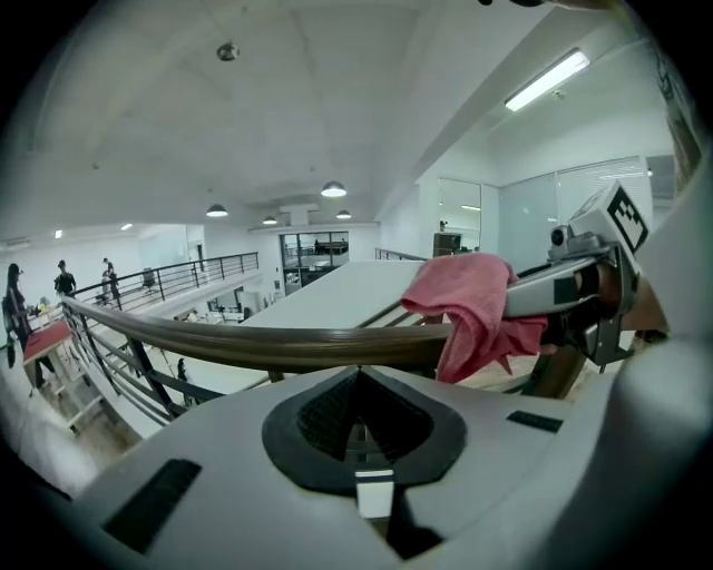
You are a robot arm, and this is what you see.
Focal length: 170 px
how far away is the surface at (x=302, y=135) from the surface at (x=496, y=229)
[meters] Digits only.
4.91
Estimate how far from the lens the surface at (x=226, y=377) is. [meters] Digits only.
2.32
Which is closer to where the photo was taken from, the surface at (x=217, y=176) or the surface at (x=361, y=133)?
surface at (x=361, y=133)
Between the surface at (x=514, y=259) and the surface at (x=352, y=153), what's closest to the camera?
surface at (x=514, y=259)
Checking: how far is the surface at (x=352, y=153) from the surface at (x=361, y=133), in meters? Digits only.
0.86
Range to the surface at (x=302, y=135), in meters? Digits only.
3.07
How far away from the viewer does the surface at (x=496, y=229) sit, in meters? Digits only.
3.00
